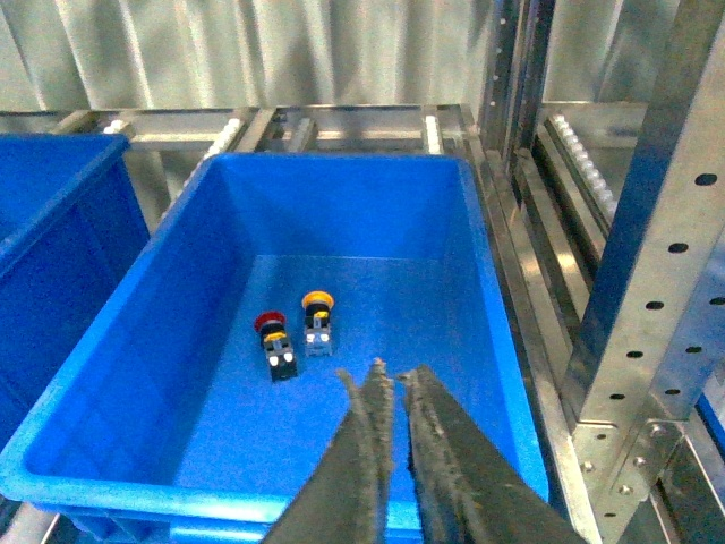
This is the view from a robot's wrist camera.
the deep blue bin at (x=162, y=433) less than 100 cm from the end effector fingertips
Yep.

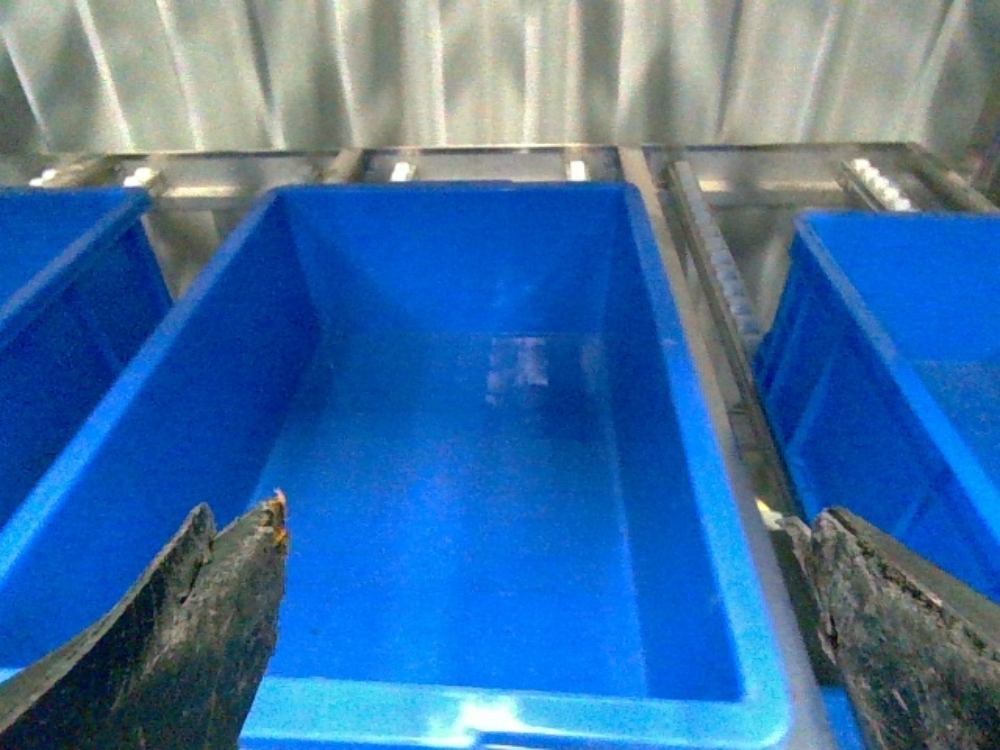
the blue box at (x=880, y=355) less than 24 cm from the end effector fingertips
Nope.

